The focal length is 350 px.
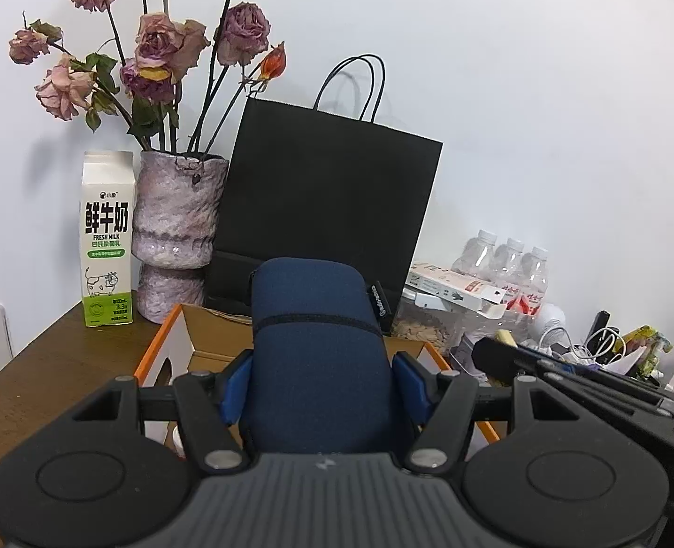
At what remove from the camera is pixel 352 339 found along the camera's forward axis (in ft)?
0.48

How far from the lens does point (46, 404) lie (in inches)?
9.79

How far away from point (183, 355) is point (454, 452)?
0.39 metres

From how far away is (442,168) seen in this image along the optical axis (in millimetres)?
540

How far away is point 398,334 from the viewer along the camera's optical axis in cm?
50.6

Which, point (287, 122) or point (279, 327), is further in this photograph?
point (287, 122)

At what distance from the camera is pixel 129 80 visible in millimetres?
278

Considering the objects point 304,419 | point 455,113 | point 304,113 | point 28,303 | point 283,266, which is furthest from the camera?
point 28,303

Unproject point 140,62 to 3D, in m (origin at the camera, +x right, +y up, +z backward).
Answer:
(-0.196, 0.213, -0.264)

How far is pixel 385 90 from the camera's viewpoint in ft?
1.62

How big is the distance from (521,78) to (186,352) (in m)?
0.69

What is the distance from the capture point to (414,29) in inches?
18.09

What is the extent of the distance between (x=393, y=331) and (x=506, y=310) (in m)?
0.23

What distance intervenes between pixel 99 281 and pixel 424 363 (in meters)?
0.45

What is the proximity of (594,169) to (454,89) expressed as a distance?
1.158 ft

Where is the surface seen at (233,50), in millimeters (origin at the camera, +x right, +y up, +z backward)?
(-107, 234, -302)

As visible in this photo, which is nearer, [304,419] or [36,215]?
[304,419]

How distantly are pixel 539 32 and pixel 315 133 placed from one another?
0.50 metres

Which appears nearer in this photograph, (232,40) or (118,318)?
(232,40)

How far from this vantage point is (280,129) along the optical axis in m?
0.41

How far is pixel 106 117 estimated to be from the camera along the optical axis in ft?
1.51

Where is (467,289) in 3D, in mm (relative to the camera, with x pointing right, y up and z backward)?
(182, -22, -465)

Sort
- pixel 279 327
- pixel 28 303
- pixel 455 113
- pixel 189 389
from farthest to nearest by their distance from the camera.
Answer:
pixel 28 303, pixel 455 113, pixel 279 327, pixel 189 389
